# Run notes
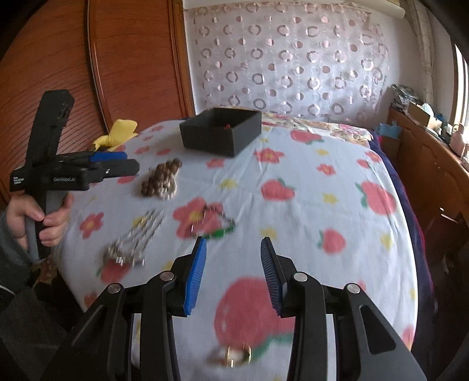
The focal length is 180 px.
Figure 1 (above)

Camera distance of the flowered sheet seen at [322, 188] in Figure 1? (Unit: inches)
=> 10 inches.
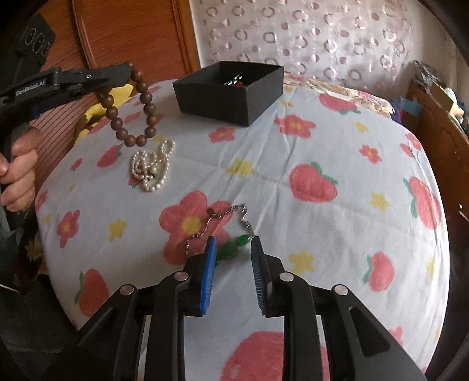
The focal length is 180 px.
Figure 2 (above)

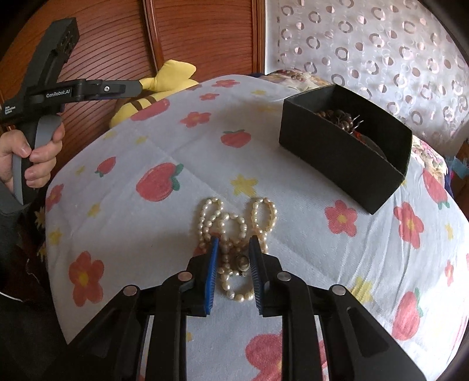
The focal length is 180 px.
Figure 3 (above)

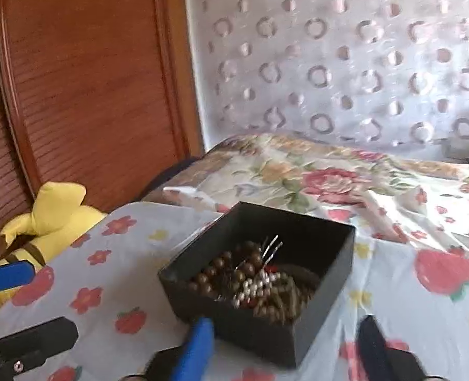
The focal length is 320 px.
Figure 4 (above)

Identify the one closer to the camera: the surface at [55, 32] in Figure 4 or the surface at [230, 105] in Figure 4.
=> The surface at [55, 32] in Figure 4.
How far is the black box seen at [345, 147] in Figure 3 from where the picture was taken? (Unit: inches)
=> 5 inches.
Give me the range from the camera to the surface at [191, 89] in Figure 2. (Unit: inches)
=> 8 inches.
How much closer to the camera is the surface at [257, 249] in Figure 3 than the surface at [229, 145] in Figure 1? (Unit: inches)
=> 8 inches.
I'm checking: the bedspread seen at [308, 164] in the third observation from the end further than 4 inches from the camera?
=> Yes.
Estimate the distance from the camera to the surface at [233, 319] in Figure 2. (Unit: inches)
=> 4 inches.
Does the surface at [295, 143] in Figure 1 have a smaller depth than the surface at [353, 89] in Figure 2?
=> Yes.
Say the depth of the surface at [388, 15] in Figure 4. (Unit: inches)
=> 60 inches.
